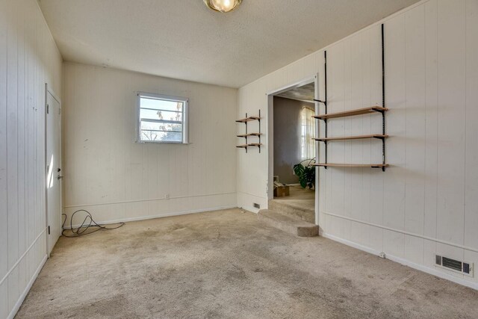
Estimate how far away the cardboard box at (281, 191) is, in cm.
494.9
